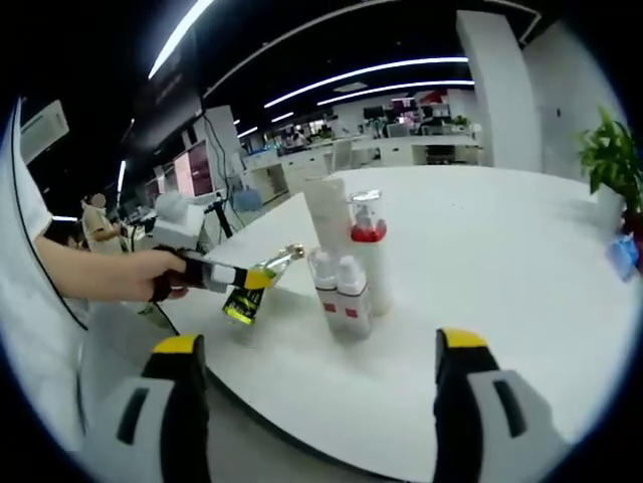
(1) What's the depth to the spot at (245, 409)? (Unit: centimetres) Answer in a sentence.
Solution: The camera is 19.0 cm from the spot at (245, 409).
(2) What's the depth to the spot at (422, 251)? (Unit: centimetres) Answer in a sentence.
Solution: The camera is 37.4 cm from the spot at (422, 251).
(3) What's the depth to the spot at (469, 323)? (Unit: centimetres) Answer in a sentence.
Solution: The camera is 20.8 cm from the spot at (469, 323).
(4) What's the depth to the spot at (349, 88)? (Unit: centimetres) Answer in a sentence.
Solution: The camera is 440.0 cm from the spot at (349, 88).
(5) What's the depth to the spot at (380, 145)? (Unit: centimetres) Answer in a sentence.
Solution: The camera is 218.4 cm from the spot at (380, 145).
(6) What's the depth to the spot at (467, 246)? (Unit: centimetres) Answer in a sentence.
Solution: The camera is 34.1 cm from the spot at (467, 246).
(7) How far does the spot at (380, 145) sit from the spot at (245, 409)? (Unit: centimetres) Tell me briefly.
Solution: Looks like 251.0 cm.
